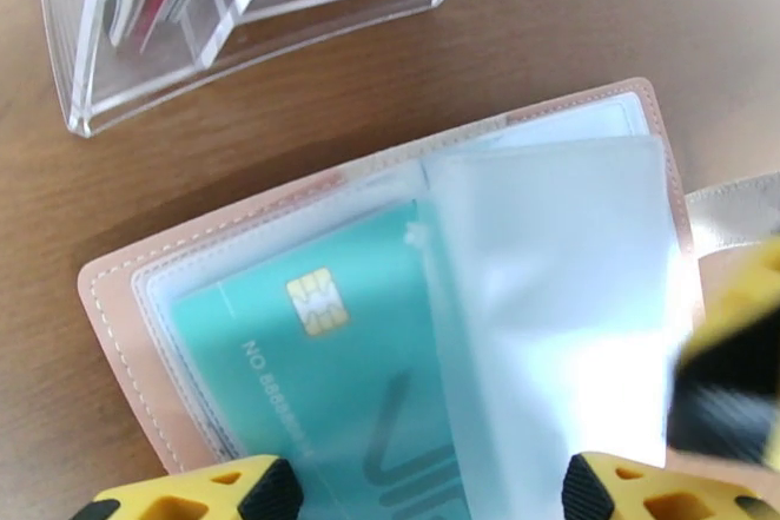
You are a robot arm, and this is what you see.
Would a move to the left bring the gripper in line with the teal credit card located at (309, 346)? Yes
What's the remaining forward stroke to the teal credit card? 1.2 cm
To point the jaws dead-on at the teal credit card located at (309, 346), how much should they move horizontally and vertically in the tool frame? Left 2.5 cm and up 2.3 cm
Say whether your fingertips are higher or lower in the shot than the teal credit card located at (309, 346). Lower
